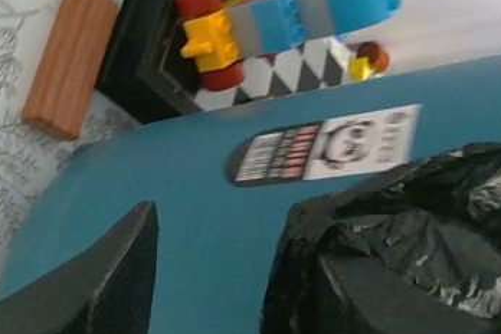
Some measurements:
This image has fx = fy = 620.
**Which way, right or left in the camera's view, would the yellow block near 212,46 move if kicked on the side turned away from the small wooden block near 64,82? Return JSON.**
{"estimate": "left"}

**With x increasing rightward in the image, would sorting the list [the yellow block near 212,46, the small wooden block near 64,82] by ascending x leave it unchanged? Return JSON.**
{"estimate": "no"}

